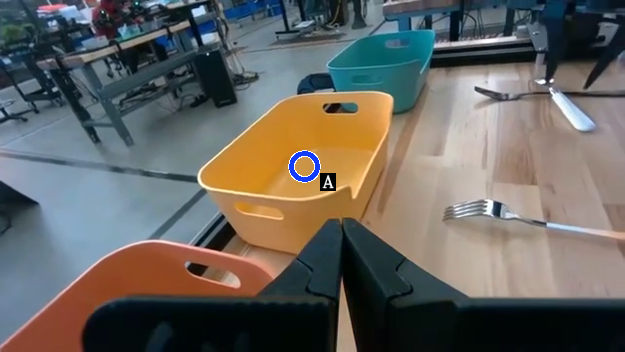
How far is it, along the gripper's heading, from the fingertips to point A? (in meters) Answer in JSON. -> {"estimate_m": 0.287}
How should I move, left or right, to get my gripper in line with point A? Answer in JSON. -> {"estimate": "left"}
